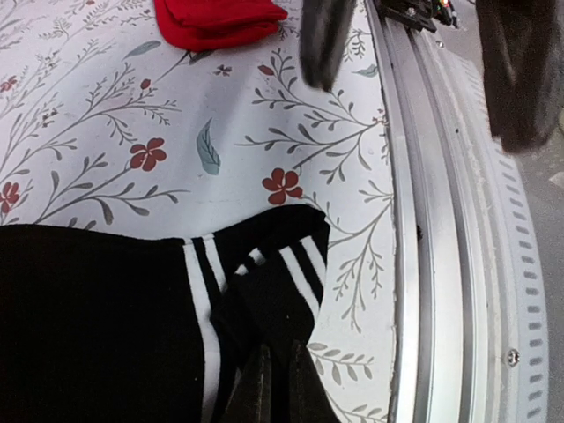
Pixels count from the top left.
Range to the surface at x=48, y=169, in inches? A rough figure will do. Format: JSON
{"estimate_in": 4}
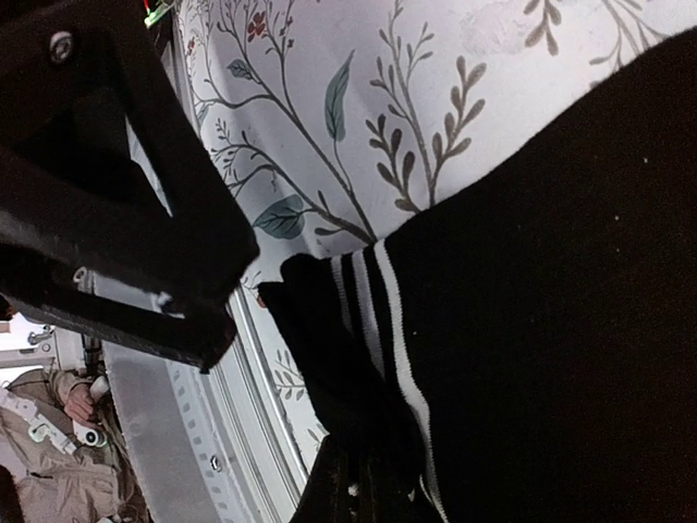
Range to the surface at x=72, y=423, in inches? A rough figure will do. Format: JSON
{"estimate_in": 25}
